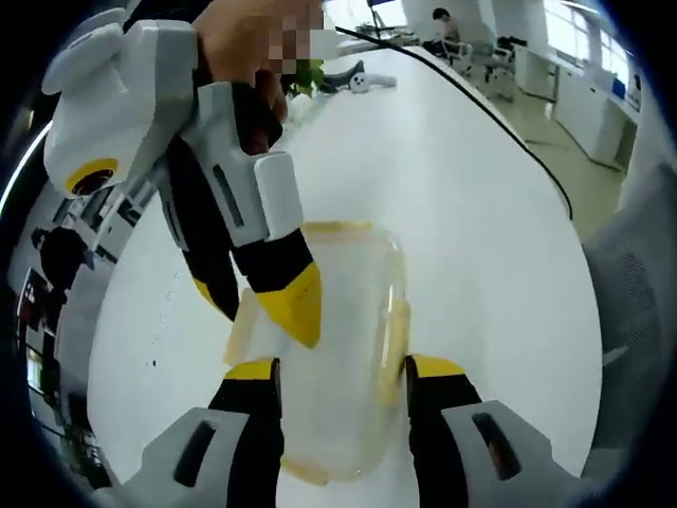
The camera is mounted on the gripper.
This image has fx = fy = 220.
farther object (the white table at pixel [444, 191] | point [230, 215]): white table at pixel [444, 191]
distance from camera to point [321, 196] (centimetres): 30.3
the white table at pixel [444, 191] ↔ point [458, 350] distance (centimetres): 18.5
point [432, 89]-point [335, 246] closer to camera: point [335, 246]
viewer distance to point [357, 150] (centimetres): 34.3
